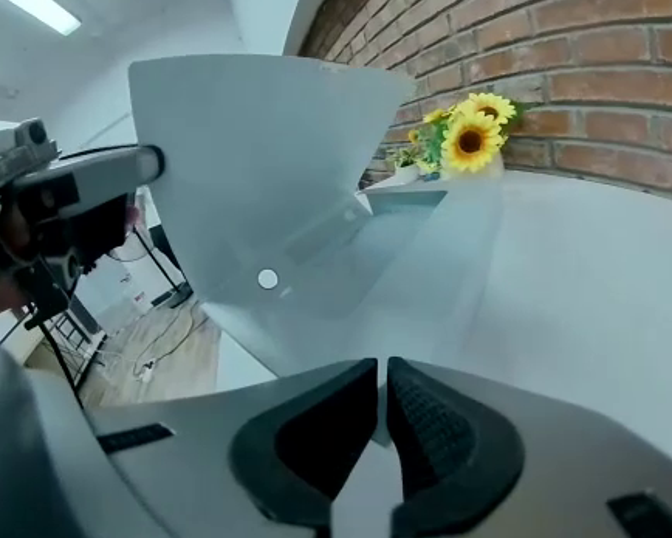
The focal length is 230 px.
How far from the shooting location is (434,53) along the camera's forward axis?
37.8 cm

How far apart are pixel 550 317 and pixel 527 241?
0.12 meters

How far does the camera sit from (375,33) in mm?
500

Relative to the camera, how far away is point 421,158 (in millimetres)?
391

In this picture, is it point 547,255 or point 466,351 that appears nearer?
point 466,351

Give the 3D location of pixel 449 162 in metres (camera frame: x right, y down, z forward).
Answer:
(0.174, -0.168, 0.313)

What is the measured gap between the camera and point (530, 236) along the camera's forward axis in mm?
217

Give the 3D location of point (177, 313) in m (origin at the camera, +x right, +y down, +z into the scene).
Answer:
(-1.768, 0.510, 2.449)

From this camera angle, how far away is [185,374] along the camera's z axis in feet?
4.84

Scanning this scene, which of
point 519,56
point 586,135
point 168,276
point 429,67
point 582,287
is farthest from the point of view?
point 168,276

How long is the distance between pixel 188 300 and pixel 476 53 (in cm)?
318.0

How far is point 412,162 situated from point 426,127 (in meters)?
0.10

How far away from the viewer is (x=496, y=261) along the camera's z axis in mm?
217

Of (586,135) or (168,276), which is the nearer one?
(586,135)

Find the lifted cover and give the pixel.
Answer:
(277, 185)

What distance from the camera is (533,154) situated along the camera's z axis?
1.010 feet

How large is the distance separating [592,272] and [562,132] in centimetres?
28.1

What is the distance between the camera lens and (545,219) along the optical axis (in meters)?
0.22
